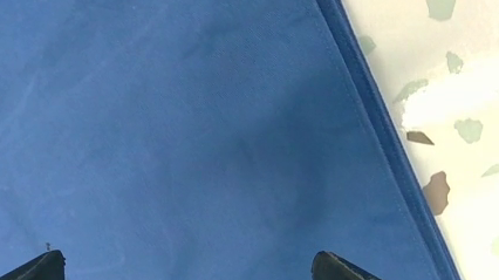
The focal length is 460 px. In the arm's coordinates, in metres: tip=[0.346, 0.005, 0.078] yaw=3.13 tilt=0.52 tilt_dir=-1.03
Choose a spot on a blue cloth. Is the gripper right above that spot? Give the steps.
Blue cloth: pixel (139, 94)
Where the gripper would land: (233, 184)
Gap right in the picture ≈ -0.043 m
Gap up in the picture ≈ 0.038 m
Picture right, in the arm's axes = (cos(yaw), sin(yaw)) = (cos(3.13), sin(3.13)) = (-1.000, 0.012)
Picture up, in the arm's axes = (-sin(yaw), cos(yaw)) = (-0.012, -1.000)
Move = gap right * picture right + gap up * picture up = -0.043 * (-1.000, 0.012) + 0.038 * (-0.012, -1.000) = (0.043, -0.039) m
Goal = tip + move = (0.346, 0.005) + (0.043, -0.039) = (0.389, -0.034) m
Length of the move = sqrt(0.043^2 + (-0.039)^2) = 0.058 m
Lined up (within 0.02 m)? 0.058 >= 0.02, so no
